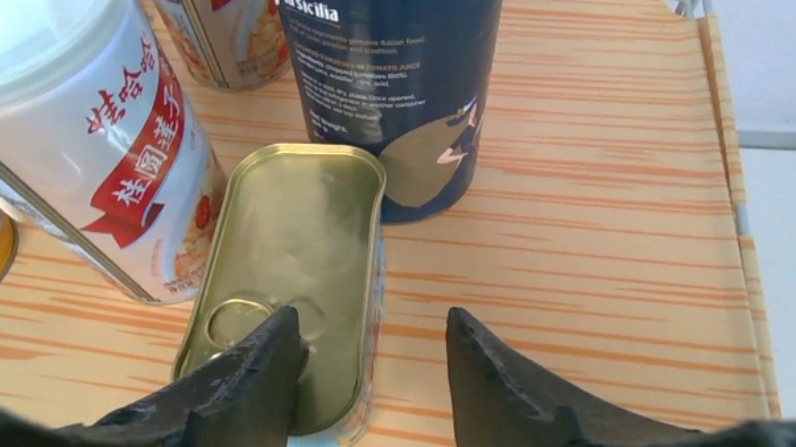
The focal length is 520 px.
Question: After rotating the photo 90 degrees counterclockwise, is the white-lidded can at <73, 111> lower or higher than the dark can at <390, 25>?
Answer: lower

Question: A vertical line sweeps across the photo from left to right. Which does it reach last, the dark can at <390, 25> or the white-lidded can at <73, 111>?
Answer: the dark can

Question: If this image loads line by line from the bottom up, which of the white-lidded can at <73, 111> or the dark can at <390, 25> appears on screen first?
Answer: the white-lidded can

